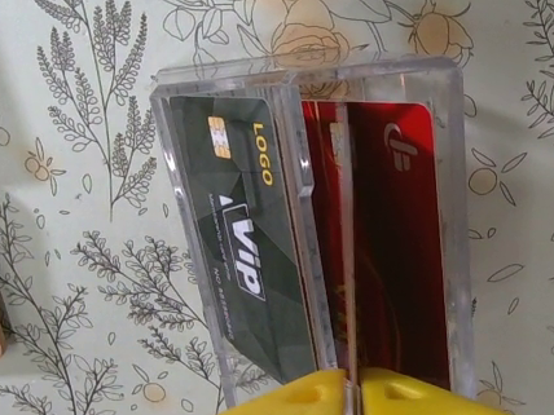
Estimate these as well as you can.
Prompt: To carry something from the black card at (240,264) over to the red card at (401,251), which direction in the camera image does the arm travel, left or right?
Response: right

Prompt: For the red card at (401,251) to be deleted by the crop, which half of the frame should be trimmed off, right or left?
Response: right

